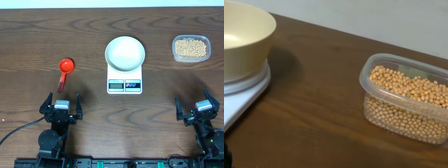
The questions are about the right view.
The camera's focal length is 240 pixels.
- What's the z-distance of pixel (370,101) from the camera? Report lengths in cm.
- Around 33.5 cm.
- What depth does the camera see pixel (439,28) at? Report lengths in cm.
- Around 56.5 cm.
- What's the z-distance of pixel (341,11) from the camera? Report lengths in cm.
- Around 60.3 cm.
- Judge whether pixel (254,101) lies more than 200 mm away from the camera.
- Yes.
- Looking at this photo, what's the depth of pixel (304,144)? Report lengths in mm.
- Around 313 mm.
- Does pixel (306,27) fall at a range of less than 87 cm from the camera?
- Yes.
